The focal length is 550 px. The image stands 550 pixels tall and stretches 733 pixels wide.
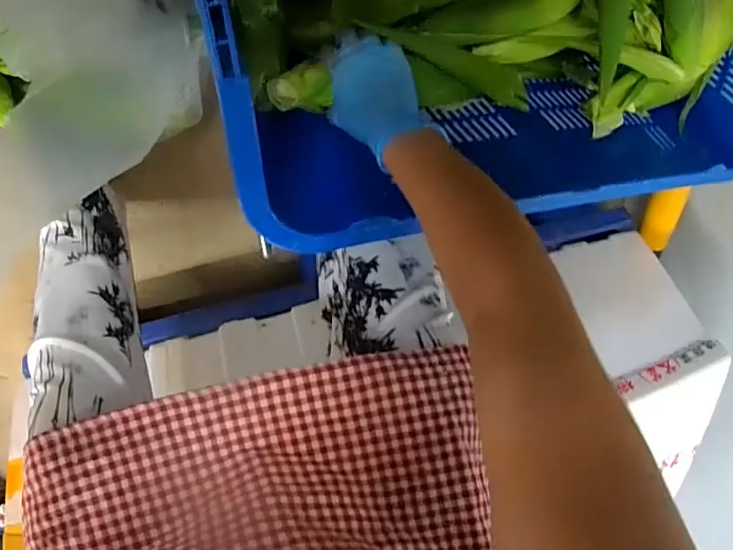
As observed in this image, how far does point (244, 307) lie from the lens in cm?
88.1

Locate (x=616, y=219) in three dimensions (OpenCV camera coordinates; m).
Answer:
(0.514, -0.118, 1.018)

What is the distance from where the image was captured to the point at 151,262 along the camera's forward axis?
0.870 metres

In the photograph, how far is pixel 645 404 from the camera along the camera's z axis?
763 mm

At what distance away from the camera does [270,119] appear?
0.545 meters

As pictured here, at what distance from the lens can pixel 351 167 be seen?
0.539 meters

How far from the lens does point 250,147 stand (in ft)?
1.226

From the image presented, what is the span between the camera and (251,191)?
0.403m

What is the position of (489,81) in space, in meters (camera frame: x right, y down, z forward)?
(0.143, -0.207, 0.561)

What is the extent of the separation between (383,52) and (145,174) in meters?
0.484

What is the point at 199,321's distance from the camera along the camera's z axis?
855 millimetres

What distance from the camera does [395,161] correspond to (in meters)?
0.430

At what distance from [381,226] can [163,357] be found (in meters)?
0.496

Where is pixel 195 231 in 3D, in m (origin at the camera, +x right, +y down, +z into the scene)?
(-0.294, -0.078, 0.912)
